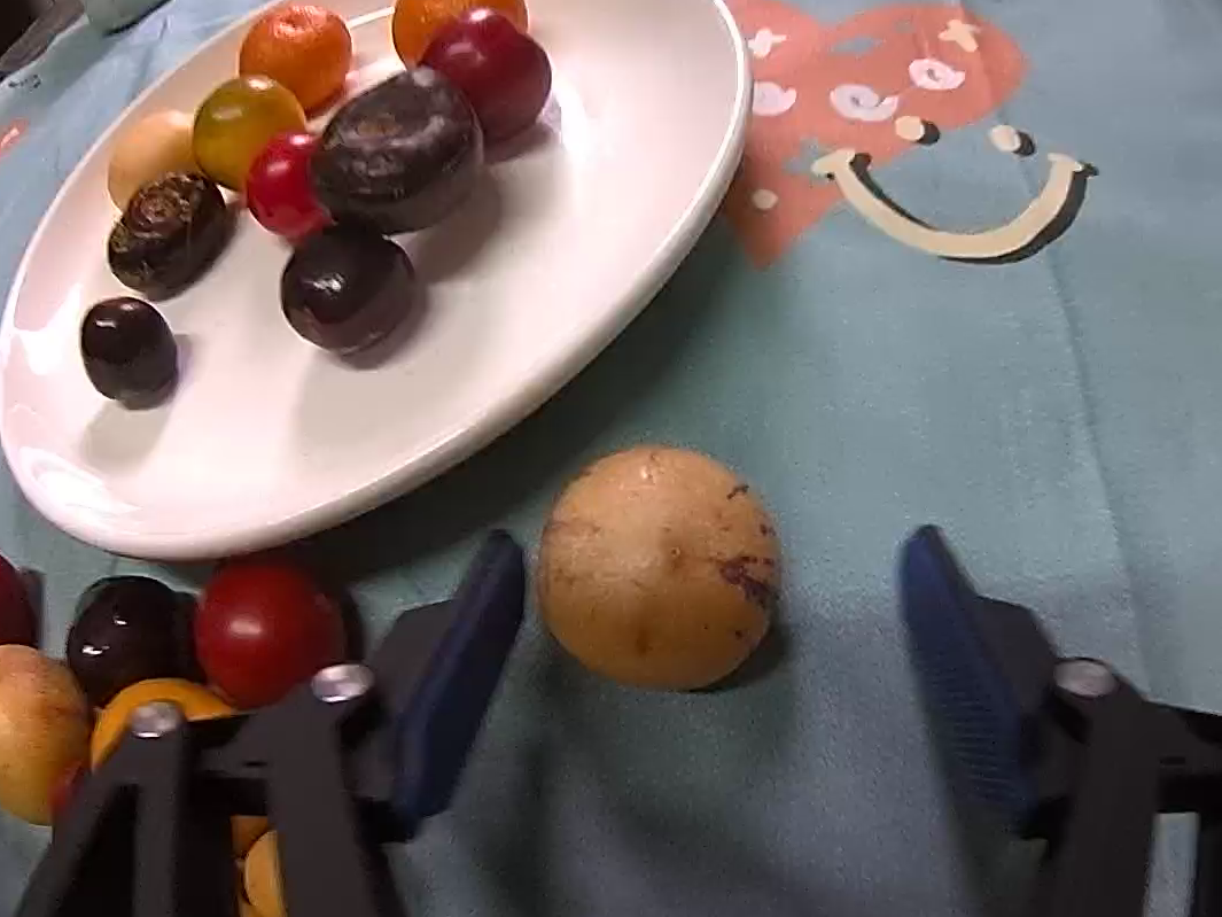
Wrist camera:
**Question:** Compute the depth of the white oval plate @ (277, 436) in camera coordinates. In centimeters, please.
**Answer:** In this image, the depth of the white oval plate @ (277, 436) is roughly 14.4 cm.

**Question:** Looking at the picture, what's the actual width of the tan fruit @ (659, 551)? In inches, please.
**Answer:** Edge to edge, the tan fruit @ (659, 551) spans 1.5 in.

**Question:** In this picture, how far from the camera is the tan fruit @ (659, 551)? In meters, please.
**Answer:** The tan fruit @ (659, 551) lies at roughly 0.101 m from the camera.

